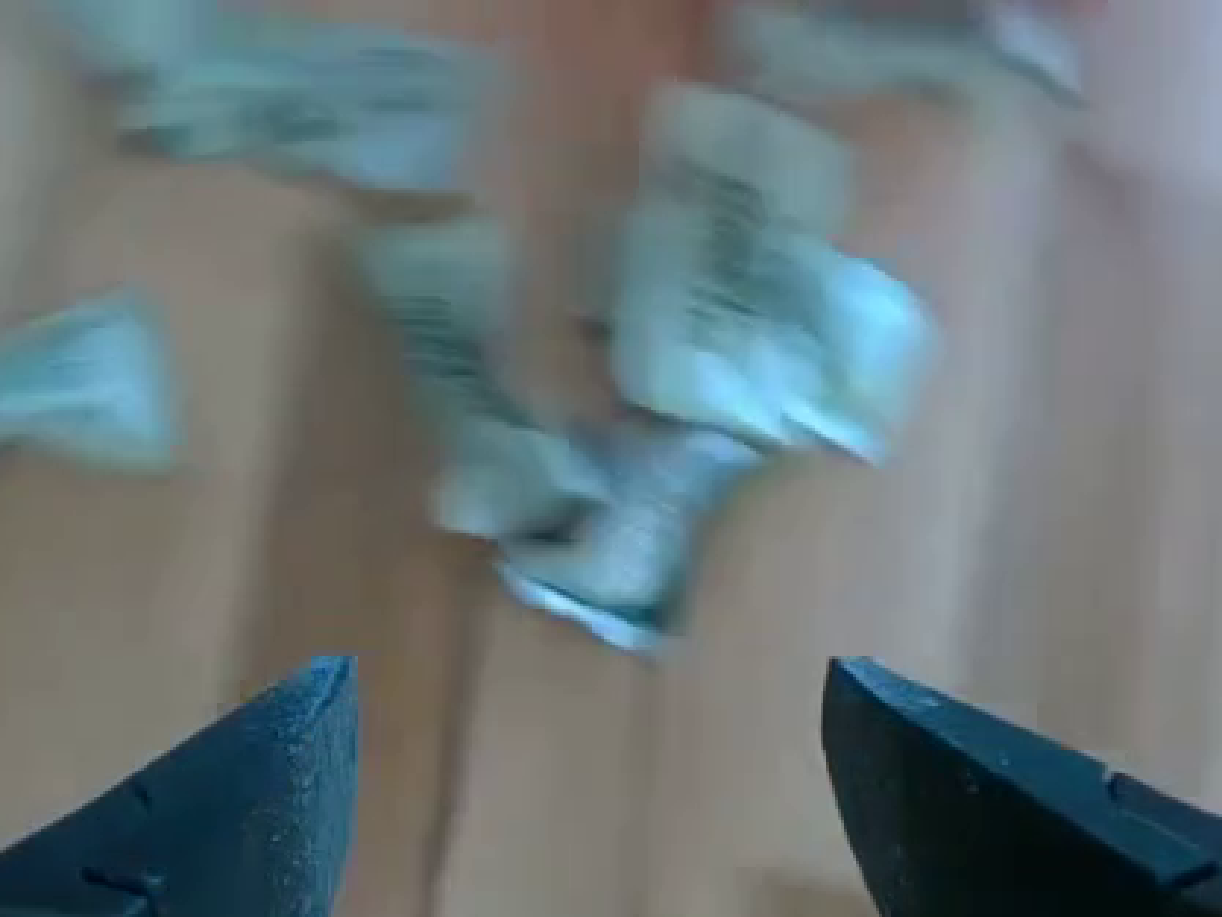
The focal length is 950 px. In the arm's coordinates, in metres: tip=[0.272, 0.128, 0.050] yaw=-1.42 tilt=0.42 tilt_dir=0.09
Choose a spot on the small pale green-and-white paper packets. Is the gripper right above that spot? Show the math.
Small pale green-and-white paper packets: at (751, 294)
Where the gripper would land: (566, 655)
Offset right in the image ~ 0.032 m
Offset up in the image ~ 0.064 m
Image right, in the arm's axes = (cos(yaw), sin(yaw)) = (cos(-1.42), sin(-1.42)) = (0.150, -0.989)
Image up, in the arm's axes = (-sin(yaw), cos(yaw)) = (0.989, 0.150)
Move = offset right * image right + offset up * image up = 0.032 * (0.150, -0.989) + 0.064 * (0.989, 0.150) = (0.068, -0.022) m
Target = tip + move = (0.272, 0.128) + (0.068, -0.022) = (0.340, 0.106) m
Distance to move = sqrt(0.068**2 + (-0.022)**2) = 0.071 m
Lined up (within 0.02 m)? 0.071 >= 0.02, so no
